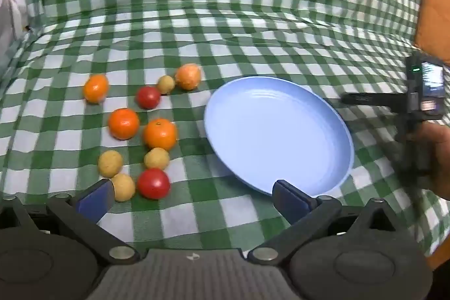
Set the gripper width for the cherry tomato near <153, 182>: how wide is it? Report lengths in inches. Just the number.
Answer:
1.2
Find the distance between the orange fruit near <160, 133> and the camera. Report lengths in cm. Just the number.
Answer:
25.4
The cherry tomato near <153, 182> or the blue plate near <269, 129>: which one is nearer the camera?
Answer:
cherry tomato
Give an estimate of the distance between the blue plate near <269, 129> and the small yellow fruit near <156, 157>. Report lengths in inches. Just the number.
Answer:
5.3
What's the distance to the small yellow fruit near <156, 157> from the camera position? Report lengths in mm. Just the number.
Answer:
236
